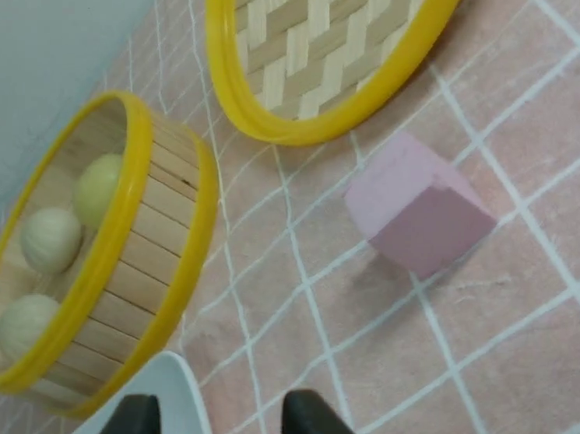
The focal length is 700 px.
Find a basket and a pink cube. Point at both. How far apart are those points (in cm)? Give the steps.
Basket: at (124, 288), depth ≈ 41.9 cm
Pink cube: at (421, 216), depth ≈ 25.5 cm
Difference across the image ≈ 12.7 cm
Depth difference = 41.9 − 25.5 = 16.4 cm
Straight-line distance = √(difference across the image² + depth difference²) = √(12.7² + 16.4²) = 20.7 cm
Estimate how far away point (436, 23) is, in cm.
31.4
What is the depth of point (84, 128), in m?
0.573
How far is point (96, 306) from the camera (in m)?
0.417
